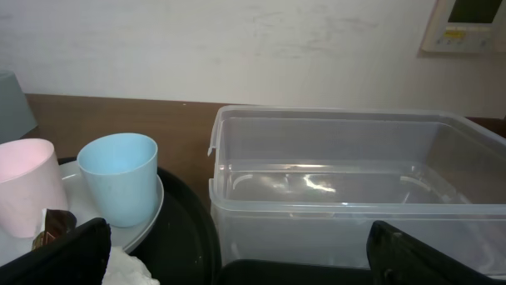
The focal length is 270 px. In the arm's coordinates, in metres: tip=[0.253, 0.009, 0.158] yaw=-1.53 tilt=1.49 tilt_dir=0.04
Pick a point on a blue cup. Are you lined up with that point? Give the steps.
Blue cup: pixel (116, 159)
Spot straight below the gripper: below the picture
Error right in the picture ≈ -0.133 m
Error up in the picture ≈ 0.181 m
Picture right, in the arm's axes = (cos(yaw), sin(yaw)) = (cos(-1.53), sin(-1.53)) = (0.041, -0.999)
Picture up, in the arm's axes = (-sin(yaw), cos(yaw)) = (0.999, 0.041)
Move = error right · picture right + error up · picture up = -0.133 · (0.041, -0.999) + 0.181 · (0.999, 0.041) = (0.175, 0.140) m
Target = tip + move = (0.253, 0.009) + (0.175, 0.140) = (0.428, 0.149) m
Length of the move = √(0.175² + 0.140²) = 0.224 m
Lined up (within 0.02 m)? 0.224 ≥ 0.02, so no
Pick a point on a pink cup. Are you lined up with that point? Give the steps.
Pink cup: pixel (18, 188)
Spot straight below the gripper: below the picture
Error right in the picture ≈ -0.194 m
Error up in the picture ≈ 0.118 m
Picture right, in the arm's axes = (cos(yaw), sin(yaw)) = (cos(-1.53), sin(-1.53)) = (0.041, -0.999)
Picture up, in the arm's axes = (-sin(yaw), cos(yaw)) = (0.999, 0.041)
Move = error right · picture right + error up · picture up = -0.194 · (0.041, -0.999) + 0.118 · (0.999, 0.041) = (0.110, 0.199) m
Target = tip + move = (0.253, 0.009) + (0.110, 0.199) = (0.363, 0.208) m
Length of the move = √(0.110² + 0.199²) = 0.227 m
Lined up (within 0.02 m)? 0.227 ≥ 0.02, so no
